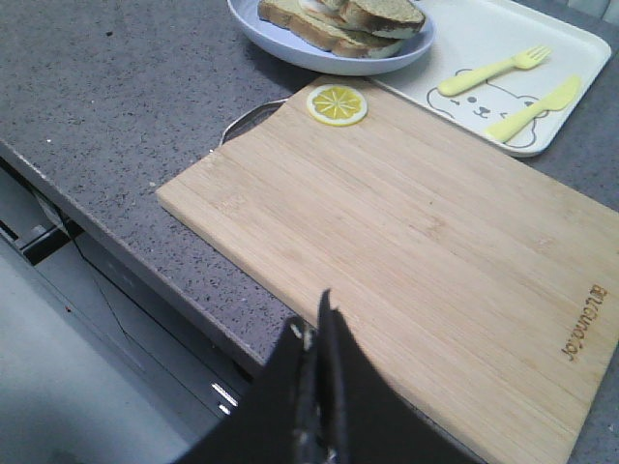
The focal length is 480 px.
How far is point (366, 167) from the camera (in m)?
0.407
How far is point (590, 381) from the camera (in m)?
0.303
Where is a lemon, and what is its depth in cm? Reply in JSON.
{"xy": [338, 105], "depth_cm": 45.0}
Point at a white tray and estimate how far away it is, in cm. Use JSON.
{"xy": [480, 33], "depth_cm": 57.8}
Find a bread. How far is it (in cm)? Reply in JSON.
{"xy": [351, 43], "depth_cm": 47.6}
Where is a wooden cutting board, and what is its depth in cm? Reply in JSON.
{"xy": [469, 268], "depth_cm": 35.0}
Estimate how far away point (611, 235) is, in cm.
37.8
